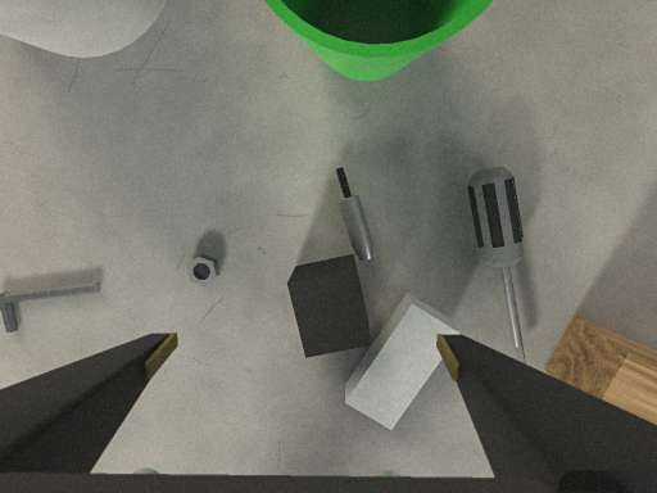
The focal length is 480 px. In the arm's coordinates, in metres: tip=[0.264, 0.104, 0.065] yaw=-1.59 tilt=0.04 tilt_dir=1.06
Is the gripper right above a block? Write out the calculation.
Block: at (329, 306)
Going straight down, the gripper lands at: (317, 297)
Offset right in the picture ≈ 0.005 m
Offset up in the picture ≈ -0.003 m
Picture right, in the arm's axes = (cos(yaw), sin(yaw)) = (cos(-1.59), sin(-1.59)) = (-0.019, -1.000)
Picture up, in the arm's axes = (-sin(yaw), cos(yaw)) = (1.000, -0.019)
Move = offset right × picture right + offset up × picture up = 0.005 × (-0.019, -1.000) + (-0.003) × (1.000, -0.019) = (-0.003, -0.005) m
New position = tip + move = (0.264, 0.104) + (-0.003, -0.005) = (0.261, 0.099) m
Length of the move = √((-0.003)² + (-0.005)²) = 0.006 m
Lined up (within 0.02 m)? 0.006 < 0.02, so yes
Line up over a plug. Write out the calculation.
Plug: at (354, 220)
Going straight down, the gripper lands at: (317, 297)
Offset right in the picture ≈ 0.015 m
Offset up in the picture ≈ 0.030 m
Picture right, in the arm's axes = (cos(yaw), sin(yaw)) = (cos(-1.59), sin(-1.59)) = (-0.019, -1.000)
Picture up, in the arm's axes = (-sin(yaw), cos(yaw)) = (1.000, -0.019)
Move = offset right × picture right + offset up × picture up = 0.015 × (-0.019, -1.000) + 0.030 × (1.000, -0.019) = (0.030, -0.016) m
New position = tip + move = (0.264, 0.104) + (0.030, -0.016) = (0.294, 0.088) m
Length of the move = √(0.030² + (-0.016)²) = 0.034 m
Lined up already (within 0.02 m)? 0.034 ≥ 0.02, so no
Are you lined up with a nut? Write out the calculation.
Nut: at (195, 272)
Going straight down, the gripper lands at: (317, 297)
Offset right in the picture ≈ -0.061 m
Offset up in the picture ≈ 0.004 m
Picture right, in the arm's axes = (cos(yaw), sin(yaw)) = (cos(-1.59), sin(-1.59)) = (-0.019, -1.000)
Picture up, in the arm's axes = (-sin(yaw), cos(yaw)) = (1.000, -0.019)
Move = offset right × picture right + offset up × picture up = -0.061 × (-0.019, -1.000) + 0.004 × (1.000, -0.019) = (0.005, 0.061) m
New position = tip + move = (0.264, 0.104) + (0.005, 0.061) = (0.269, 0.165) m
Length of the move = √(0.005² + 0.061²) = 0.061 m
Lined up (within 0.02 m)? 0.061 ≥ 0.02, so no
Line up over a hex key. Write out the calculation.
Hex key: at (36, 295)
Going straight down, the gripper lands at: (317, 297)
Offset right in the picture ≈ -0.141 m
Offset up in the picture ≈ -0.009 m
Picture right, in the arm's axes = (cos(yaw), sin(yaw)) = (cos(-1.59), sin(-1.59)) = (-0.019, -1.000)
Picture up, in the arm's axes = (-sin(yaw), cos(yaw)) = (1.000, -0.019)
Move = offset right × picture right + offset up × picture up = -0.141 × (-0.019, -1.000) + (-0.009) × (1.000, -0.019) = (-0.006, 0.141) m
New position = tip + move = (0.264, 0.104) + (-0.006, 0.141) = (0.258, 0.245) m
Length of the move = √((-0.006)² + 0.141²) = 0.141 m
Lined up already (within 0.02 m)? 0.141 ≥ 0.02, so no
